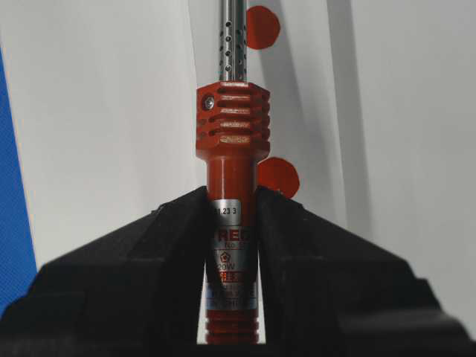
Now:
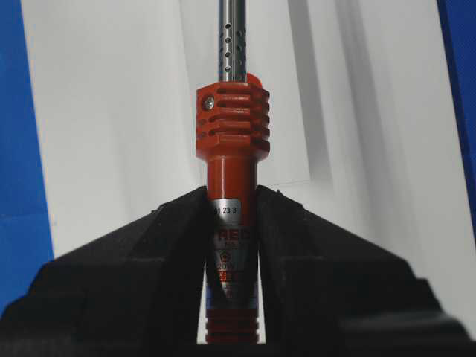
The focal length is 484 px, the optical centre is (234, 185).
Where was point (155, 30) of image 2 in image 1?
[161, 88]
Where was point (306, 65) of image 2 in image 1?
[346, 134]
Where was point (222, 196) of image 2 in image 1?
moved
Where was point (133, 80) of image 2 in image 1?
[134, 151]
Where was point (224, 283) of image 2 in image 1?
moved
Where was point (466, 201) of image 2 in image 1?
out of view
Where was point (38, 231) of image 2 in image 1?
hidden
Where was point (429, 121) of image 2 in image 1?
out of view
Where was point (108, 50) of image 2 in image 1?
[104, 114]
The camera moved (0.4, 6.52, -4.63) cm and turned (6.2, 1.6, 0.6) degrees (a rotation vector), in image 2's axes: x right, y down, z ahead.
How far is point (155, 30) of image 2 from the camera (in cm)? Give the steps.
In image 1: (161, 88)
Lens distortion: small
Corrected for the turn = (161, 88) rotated by (-6.2, -1.6, -0.6) degrees = (148, 142)
Shift in y = 142 - 30 = 112 px
Pixels from centre = 142 - 185 = -43 px
Depth = (focal length * move down - pixels from centre * move ahead) / shift = (484 * 6.52 - (-43) * (-4.63)) / 112 = (3155.68 - 199.09) / 112 = 2956.59 / 112 = 26.4 cm
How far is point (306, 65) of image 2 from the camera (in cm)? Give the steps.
In image 1: (346, 134)
Lens distortion: small
Corrected for the turn = (346, 134) rotated by (-6.2, -1.6, -0.6) degrees = (331, 186)
Shift in y = 186 - 65 = 121 px
Pixels from centre = 186 - 185 = 1 px
Depth = (focal length * move down - pixels from centre * move ahead) / shift = (484 * 6.52 - 1 * (-4.63)) / 121 = (3155.68 - (-4.63)) / 121 = 3160.31 / 121 = 26.1 cm
